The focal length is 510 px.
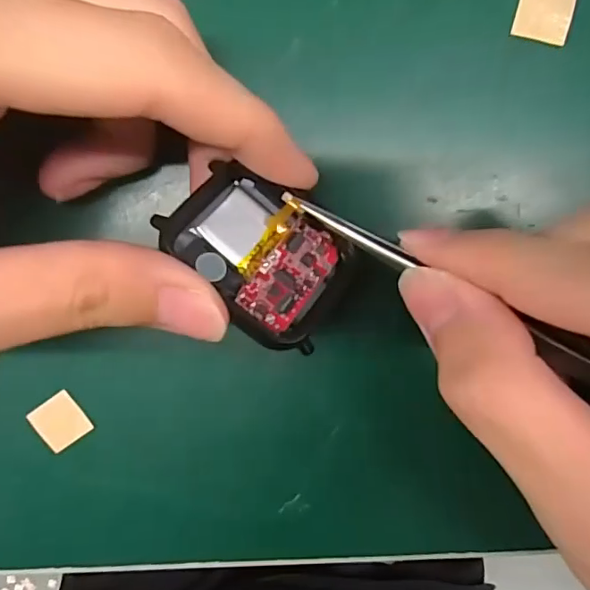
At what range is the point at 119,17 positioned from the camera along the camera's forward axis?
9.4cm

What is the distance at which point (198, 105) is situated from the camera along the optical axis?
0.351 ft

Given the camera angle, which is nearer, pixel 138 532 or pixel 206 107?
pixel 206 107

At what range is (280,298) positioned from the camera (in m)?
0.126

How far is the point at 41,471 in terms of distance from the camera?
0.521 ft

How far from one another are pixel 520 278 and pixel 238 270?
2.50 inches

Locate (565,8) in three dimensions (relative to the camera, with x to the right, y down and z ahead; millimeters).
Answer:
(76, -80, 148)

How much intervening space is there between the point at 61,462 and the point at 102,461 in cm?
1.3

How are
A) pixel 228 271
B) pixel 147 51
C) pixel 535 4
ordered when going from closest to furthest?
pixel 147 51
pixel 228 271
pixel 535 4

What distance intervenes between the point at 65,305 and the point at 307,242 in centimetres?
6.0

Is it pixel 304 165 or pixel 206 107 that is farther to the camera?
pixel 304 165

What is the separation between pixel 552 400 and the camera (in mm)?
105

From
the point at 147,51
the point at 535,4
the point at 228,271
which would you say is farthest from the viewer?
the point at 535,4

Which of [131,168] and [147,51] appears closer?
[147,51]

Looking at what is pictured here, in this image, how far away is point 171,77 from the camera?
101mm

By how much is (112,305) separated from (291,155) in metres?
0.056

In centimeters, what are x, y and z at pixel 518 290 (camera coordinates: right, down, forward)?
(4.7, -0.1, 10.8)

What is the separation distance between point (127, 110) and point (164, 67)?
0.037ft

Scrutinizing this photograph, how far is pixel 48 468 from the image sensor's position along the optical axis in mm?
159

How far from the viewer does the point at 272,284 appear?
127 millimetres

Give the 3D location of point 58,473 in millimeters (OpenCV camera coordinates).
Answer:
(-75, 56, 159)

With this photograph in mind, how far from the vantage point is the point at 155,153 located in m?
0.144

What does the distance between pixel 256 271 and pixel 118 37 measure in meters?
0.057
